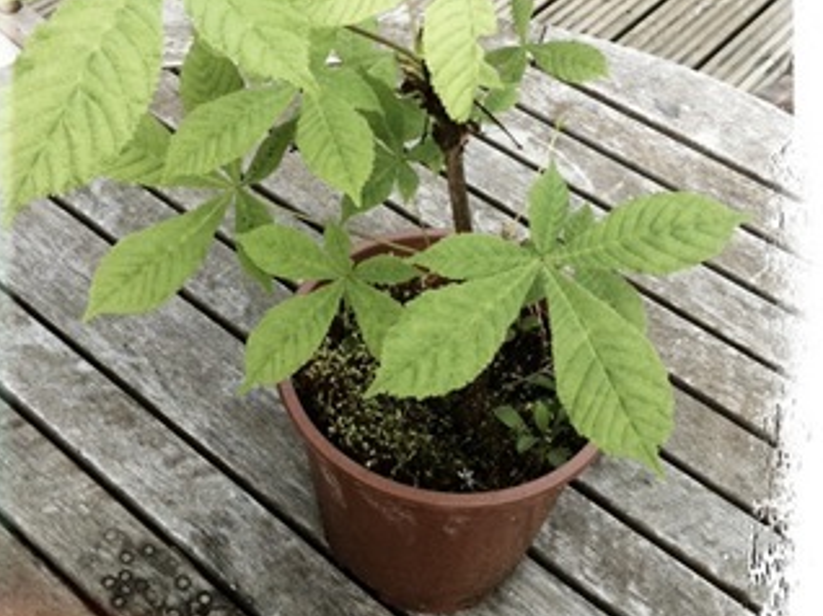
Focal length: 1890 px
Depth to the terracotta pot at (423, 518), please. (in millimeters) 1198 mm
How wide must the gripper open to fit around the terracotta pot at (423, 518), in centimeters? 18.8 cm
